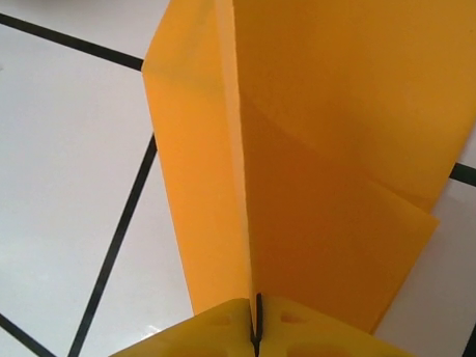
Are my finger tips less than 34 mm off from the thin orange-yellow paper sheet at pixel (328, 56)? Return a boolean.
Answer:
False
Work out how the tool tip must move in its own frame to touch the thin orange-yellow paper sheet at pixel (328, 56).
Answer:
18 mm right, then 51 mm up, then 41 mm forward
